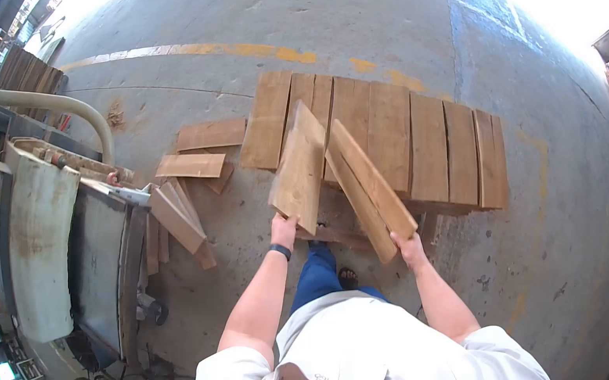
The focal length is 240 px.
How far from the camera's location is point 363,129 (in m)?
1.011

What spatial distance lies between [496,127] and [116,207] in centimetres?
181.5

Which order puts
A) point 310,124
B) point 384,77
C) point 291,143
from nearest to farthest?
point 291,143, point 310,124, point 384,77

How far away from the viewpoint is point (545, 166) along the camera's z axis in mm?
1465

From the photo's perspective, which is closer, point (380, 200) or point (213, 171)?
point (380, 200)

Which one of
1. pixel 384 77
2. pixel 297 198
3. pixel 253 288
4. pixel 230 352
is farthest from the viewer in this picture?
pixel 384 77

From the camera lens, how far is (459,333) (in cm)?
34.9

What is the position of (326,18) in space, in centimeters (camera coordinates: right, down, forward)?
(16.0, -149.2, 170.1)

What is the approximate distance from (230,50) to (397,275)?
2.140 metres

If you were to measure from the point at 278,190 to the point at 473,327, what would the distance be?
58.3 cm

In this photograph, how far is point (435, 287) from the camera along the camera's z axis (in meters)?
0.475

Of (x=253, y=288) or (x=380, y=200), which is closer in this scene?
(x=253, y=288)

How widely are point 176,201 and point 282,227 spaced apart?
43.80 inches

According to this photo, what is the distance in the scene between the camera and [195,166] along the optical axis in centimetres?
144.5

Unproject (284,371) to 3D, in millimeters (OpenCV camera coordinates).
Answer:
(-28, 210, 220)

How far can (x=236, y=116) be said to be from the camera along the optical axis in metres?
1.572

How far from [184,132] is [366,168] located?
4.597 feet

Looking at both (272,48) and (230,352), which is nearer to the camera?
(230,352)

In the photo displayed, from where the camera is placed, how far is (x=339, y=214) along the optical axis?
1424mm

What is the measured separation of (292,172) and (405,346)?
54.0 cm

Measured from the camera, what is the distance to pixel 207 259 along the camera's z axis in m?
1.423

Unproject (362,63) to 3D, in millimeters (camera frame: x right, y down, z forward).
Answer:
(424, -967, 1619)

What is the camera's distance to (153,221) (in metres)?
1.343
